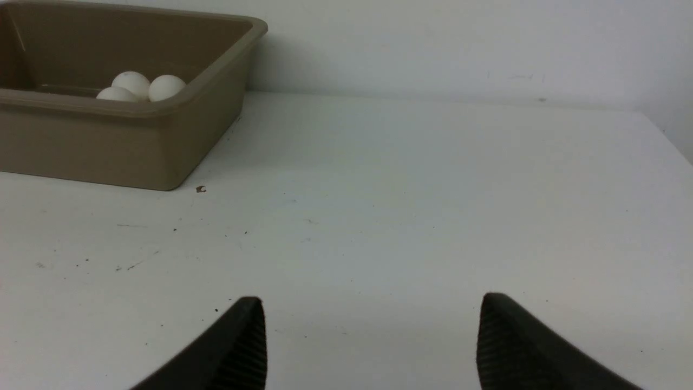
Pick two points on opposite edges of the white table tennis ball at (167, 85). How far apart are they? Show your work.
Actual size ~ 3.5 cm
Endpoints: (149, 92), (182, 80)
Size in pixels = sqrt((182 - 149)**2 + (92 - 80)**2) = 35 px
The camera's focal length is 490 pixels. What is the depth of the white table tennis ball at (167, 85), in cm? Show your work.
Distance from the camera = focal length * actual size / size in pixels = 490 * 3.5 / 35 = 49.0 cm
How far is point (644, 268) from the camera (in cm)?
35.7
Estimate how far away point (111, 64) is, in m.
0.552
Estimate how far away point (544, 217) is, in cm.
40.3
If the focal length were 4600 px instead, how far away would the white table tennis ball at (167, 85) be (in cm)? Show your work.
Distance from the camera = focal length * actual size / size in pixels = 4600 * 3.5 / 35 = 460.0 cm
